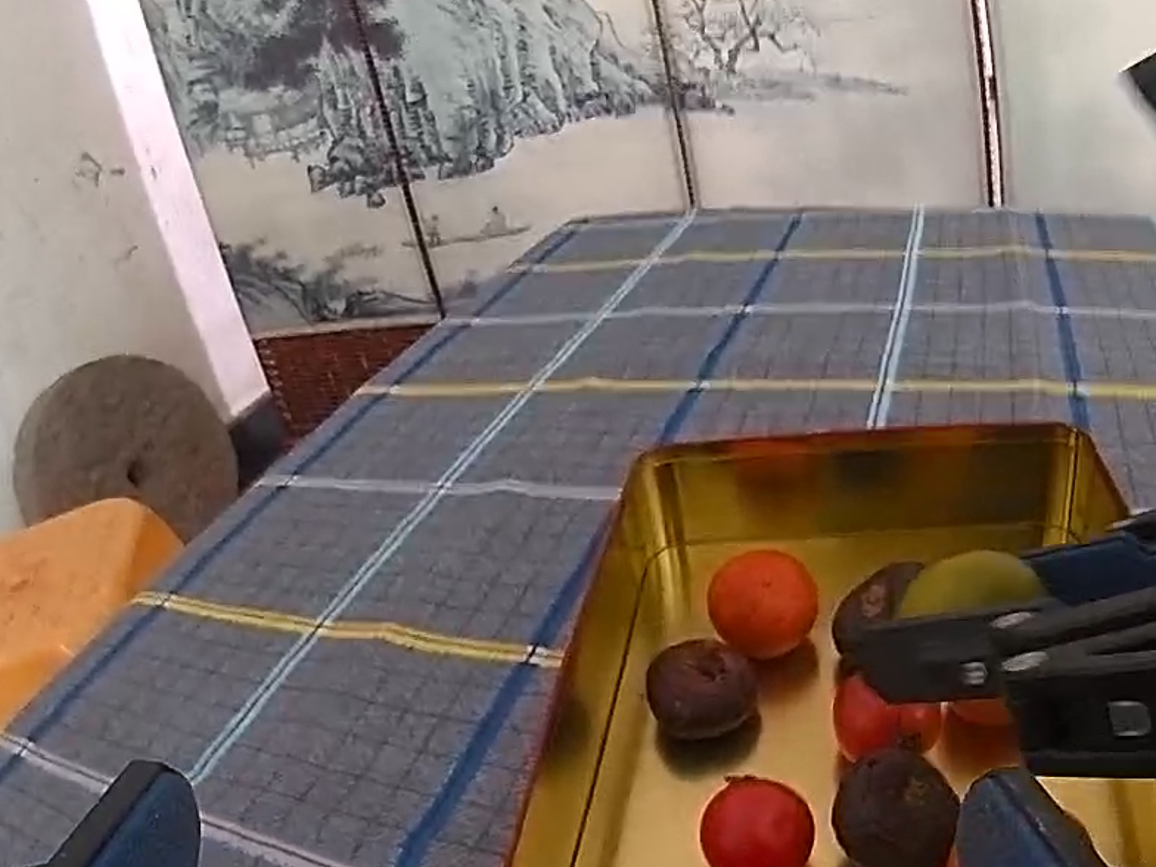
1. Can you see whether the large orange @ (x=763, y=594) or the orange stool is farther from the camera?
The orange stool
